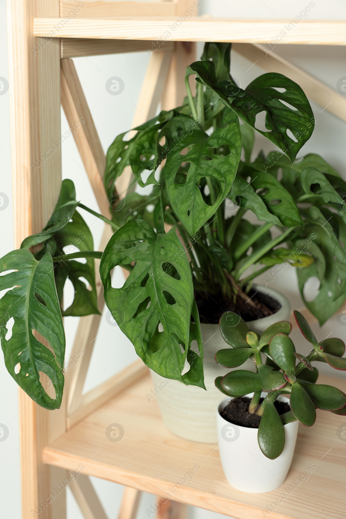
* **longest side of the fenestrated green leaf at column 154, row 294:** 15.3cm
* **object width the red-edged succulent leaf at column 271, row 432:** 2.5cm
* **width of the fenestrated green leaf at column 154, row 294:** 8.0cm
